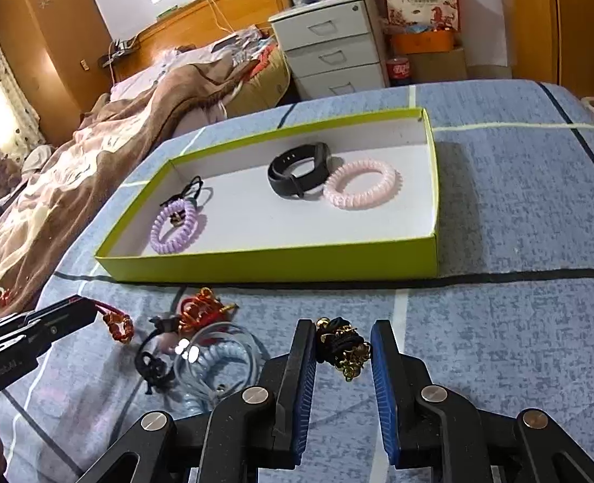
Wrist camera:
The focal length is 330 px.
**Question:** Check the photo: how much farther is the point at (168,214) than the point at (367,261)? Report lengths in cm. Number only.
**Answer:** 13

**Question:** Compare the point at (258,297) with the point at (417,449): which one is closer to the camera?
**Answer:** point at (417,449)

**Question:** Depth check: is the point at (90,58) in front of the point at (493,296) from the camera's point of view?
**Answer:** No.

